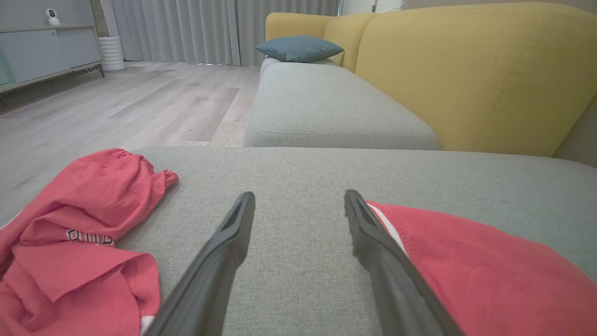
Can you tell how far the yellow backrest at (466,70) is from the camera (cm)? Just the number. Answer: 61.0
Is point (186,293) less than 3 centimeters out from the lens? Answer: No.
Depth reading at the garment at (466,271) (cm)? Just the number. Answer: 17.6
Quick one: depth of the blue pillow at (298,47) (cm)? Just the number. Answer: 153.4
Which is farther away in this picture, point (98,268) or point (172,227)? Answer: point (172,227)
Is point (540,101) at a shallower depth than point (175,135)? Answer: Yes.
Depth reading at point (382,175) (cm)? Just the number. Answer: 35.2
How far away from the viewer does point (279,66) sit (cm)? Just the number. Answer: 131.2
